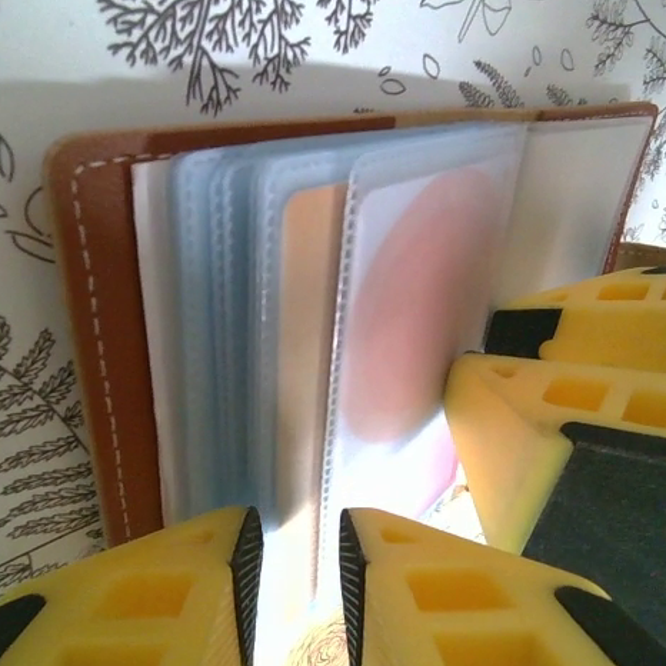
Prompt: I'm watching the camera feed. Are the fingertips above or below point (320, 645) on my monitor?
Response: The fingertips appear above point (320, 645) in the shot.

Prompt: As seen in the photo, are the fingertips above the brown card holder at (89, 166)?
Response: No.

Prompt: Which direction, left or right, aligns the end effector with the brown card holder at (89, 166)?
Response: For the brown card holder at (89, 166), it's left.

